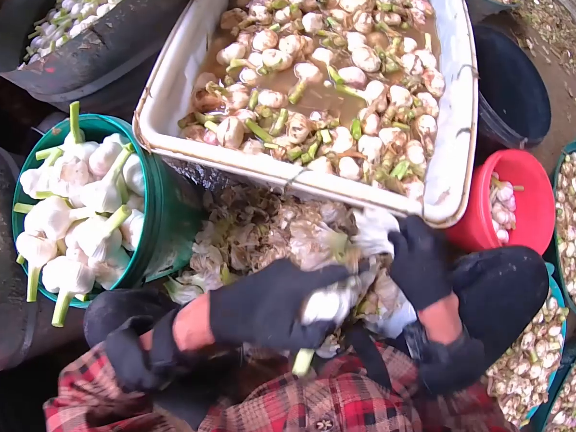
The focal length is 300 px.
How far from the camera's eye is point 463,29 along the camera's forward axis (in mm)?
402

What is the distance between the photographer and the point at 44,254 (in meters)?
0.336

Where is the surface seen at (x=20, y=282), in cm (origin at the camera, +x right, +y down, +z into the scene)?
(-46.7, 11.8, 35.2)

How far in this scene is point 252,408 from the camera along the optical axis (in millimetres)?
257

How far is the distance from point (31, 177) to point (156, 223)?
0.834ft

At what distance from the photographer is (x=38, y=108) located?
2.662ft

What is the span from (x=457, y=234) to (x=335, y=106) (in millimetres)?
408

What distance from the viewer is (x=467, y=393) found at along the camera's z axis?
0.251 metres

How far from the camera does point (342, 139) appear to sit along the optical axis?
452mm

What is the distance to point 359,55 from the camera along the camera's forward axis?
18.30 inches

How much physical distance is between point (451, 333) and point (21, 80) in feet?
2.650

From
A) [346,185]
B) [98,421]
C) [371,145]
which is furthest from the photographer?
[371,145]

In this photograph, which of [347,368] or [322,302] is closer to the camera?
[322,302]

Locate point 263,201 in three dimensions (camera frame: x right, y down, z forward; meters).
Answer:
(-0.050, -0.030, 0.608)

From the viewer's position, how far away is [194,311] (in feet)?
0.813

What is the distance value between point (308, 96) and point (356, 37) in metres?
0.166

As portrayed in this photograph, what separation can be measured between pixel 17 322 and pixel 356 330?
613 millimetres

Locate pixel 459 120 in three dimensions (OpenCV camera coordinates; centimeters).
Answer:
(27.7, -15.1, 39.9)

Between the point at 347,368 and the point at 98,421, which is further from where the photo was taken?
the point at 347,368

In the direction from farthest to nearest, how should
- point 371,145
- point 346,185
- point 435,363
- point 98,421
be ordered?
point 371,145 → point 346,185 → point 435,363 → point 98,421

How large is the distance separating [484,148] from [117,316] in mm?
734

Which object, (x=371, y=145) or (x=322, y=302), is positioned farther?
(x=371, y=145)

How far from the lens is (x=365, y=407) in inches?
8.65
